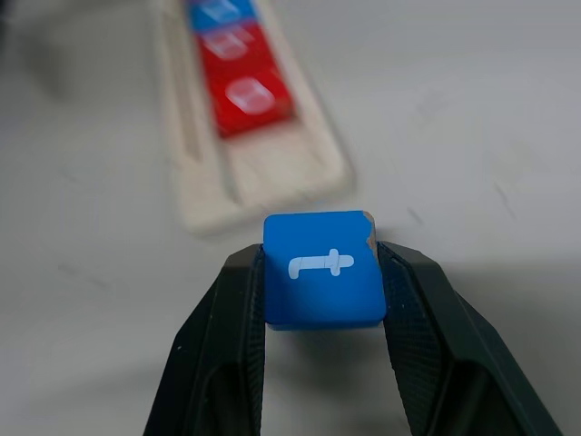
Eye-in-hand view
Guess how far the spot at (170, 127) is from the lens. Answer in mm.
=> Seen from the camera, the spot at (170, 127) lies at a depth of 149 mm.
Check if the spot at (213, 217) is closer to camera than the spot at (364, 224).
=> No
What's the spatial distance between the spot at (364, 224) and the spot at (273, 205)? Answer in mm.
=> The actual distance between the spot at (364, 224) and the spot at (273, 205) is close to 37 mm.
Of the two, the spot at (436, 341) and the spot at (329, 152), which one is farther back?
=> Of the spot at (436, 341) and the spot at (329, 152), the camera is farther from the spot at (329, 152).
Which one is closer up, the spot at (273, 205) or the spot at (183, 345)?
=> Of the two, the spot at (273, 205) and the spot at (183, 345), the one nearest the camera is the spot at (183, 345).
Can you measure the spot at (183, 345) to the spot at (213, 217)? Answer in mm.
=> The Euclidean distance from the spot at (183, 345) to the spot at (213, 217) measures 65 mm.
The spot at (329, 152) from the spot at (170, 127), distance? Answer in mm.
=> The actual distance between the spot at (329, 152) and the spot at (170, 127) is close to 68 mm.
